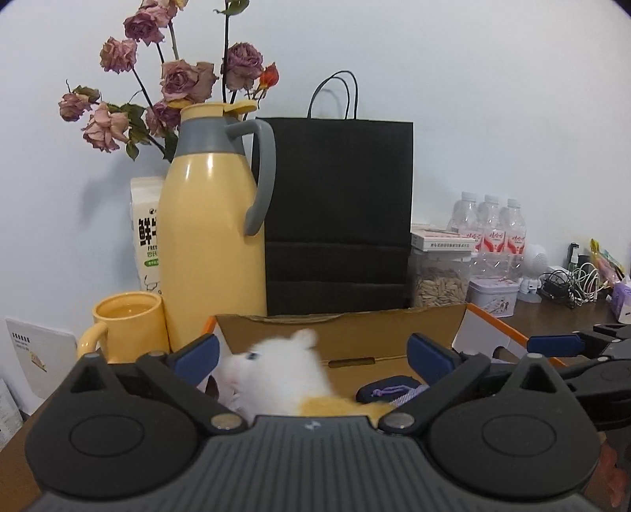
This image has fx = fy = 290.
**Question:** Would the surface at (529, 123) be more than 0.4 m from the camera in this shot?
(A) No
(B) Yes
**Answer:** (B)

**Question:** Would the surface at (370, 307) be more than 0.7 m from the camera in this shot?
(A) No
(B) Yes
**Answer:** (A)

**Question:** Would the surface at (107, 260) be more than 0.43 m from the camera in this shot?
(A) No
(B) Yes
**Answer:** (B)

